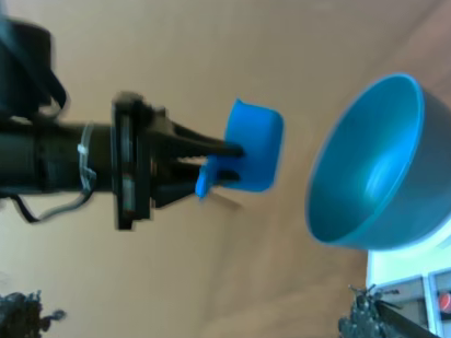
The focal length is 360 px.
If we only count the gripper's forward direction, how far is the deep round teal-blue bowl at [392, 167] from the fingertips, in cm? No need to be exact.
27
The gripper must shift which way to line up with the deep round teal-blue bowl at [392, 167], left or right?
right
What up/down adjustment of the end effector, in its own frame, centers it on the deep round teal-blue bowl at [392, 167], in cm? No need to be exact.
7 down
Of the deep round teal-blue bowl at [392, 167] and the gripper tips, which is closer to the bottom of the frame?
the gripper tips
